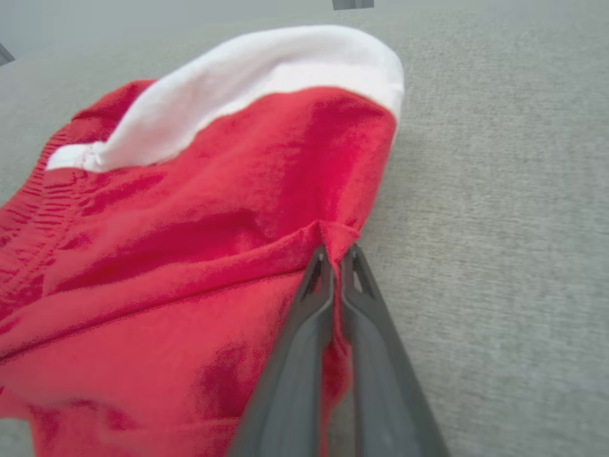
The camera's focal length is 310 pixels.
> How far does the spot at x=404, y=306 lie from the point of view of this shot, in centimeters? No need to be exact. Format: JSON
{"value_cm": 10}
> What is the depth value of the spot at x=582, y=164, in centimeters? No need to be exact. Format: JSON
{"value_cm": 12}
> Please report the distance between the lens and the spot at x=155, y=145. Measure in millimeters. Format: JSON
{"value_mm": 131}
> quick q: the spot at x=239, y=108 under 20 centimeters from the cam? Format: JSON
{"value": true}
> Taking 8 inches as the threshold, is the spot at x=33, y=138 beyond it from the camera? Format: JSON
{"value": true}
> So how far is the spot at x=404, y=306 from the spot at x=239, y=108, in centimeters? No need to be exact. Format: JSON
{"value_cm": 9}
